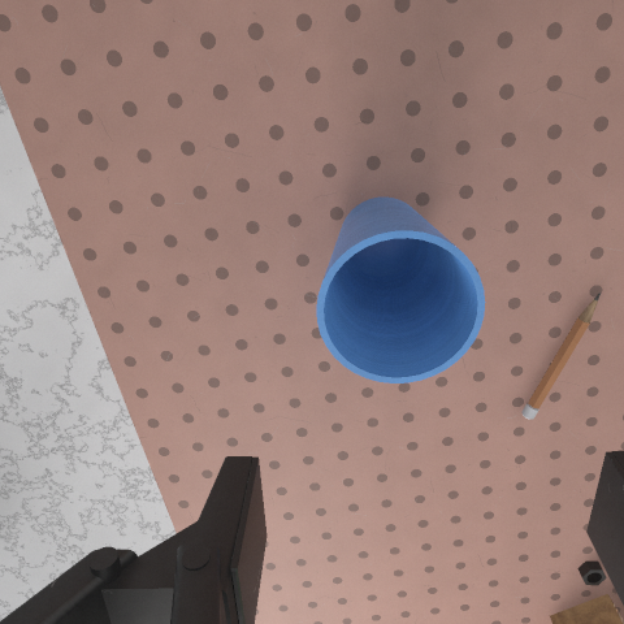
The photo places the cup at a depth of 29.6 cm.
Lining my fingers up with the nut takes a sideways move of 16.8 cm to the right.
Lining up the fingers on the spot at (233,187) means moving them 7.6 cm to the left and 1.7 cm up.
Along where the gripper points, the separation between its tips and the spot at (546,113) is 20.8 cm.
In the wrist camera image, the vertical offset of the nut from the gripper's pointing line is 26.6 cm down.
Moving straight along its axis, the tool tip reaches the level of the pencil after 19.9 cm.
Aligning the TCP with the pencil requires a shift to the right.
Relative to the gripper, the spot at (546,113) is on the right.
